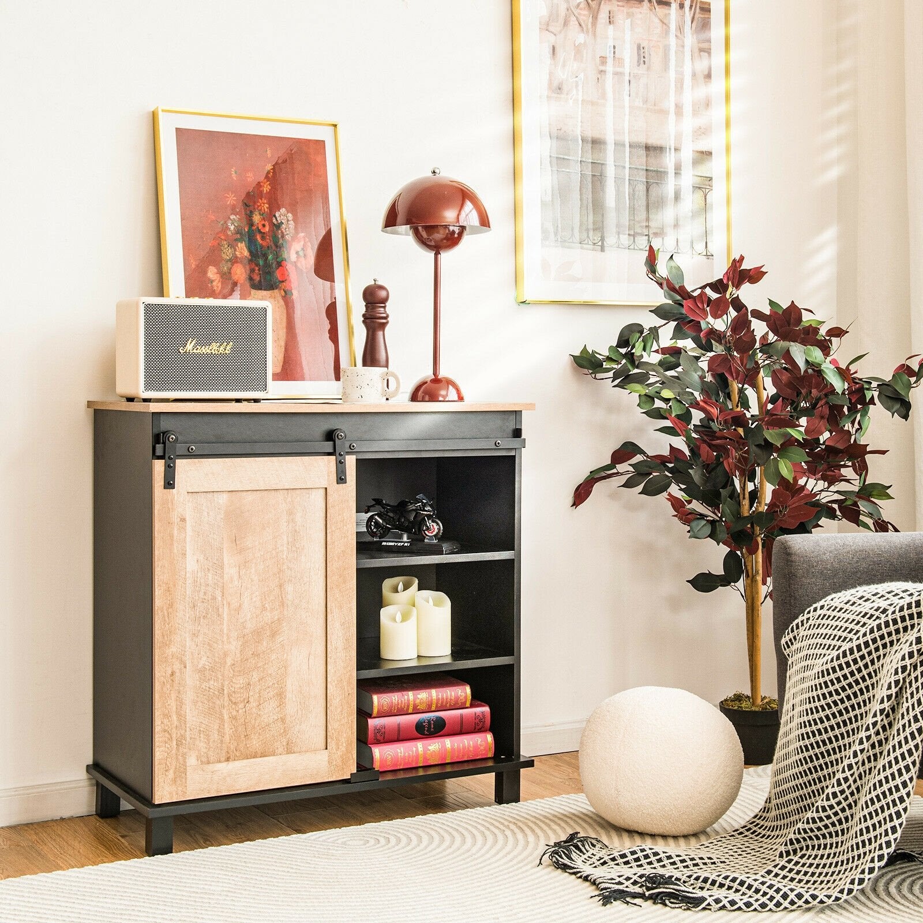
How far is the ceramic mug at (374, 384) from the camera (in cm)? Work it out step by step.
Endpoints: (341, 384), (400, 384)
Physical span ≈ 12.7 cm
Span in pixels = 400 - 341 = 59 px
Focal length ≈ 1160 px
Distance from the camera = focal length × physical span / span in pixels = 1160 × 12.7 / 59 = 249.7 cm
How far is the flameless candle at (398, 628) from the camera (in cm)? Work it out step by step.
Endpoints: (398, 604), (398, 659)
Physical span ≈ 12.2 cm
Span in pixels = 659 - 604 = 55 px
Distance from the camera = focal length × physical span / span in pixels = 1160 × 12.2 / 55 = 257.3 cm
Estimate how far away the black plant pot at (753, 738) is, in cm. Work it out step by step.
Endpoints: (721, 711), (778, 711)
Physical span ≈ 14.7 cm
Span in pixels = 778 - 721 = 57 px
Distance from the camera = focal length × physical span / span in pixels = 1160 × 14.7 / 57 = 299.2 cm
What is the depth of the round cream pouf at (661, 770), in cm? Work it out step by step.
Endpoints: (579, 761), (743, 761)
Physical span ≈ 31.5 cm
Span in pixels = 743 - 579 = 164 px
Distance from the camera = focal length × physical span / span in pixels = 1160 × 31.5 / 164 = 222.8 cm
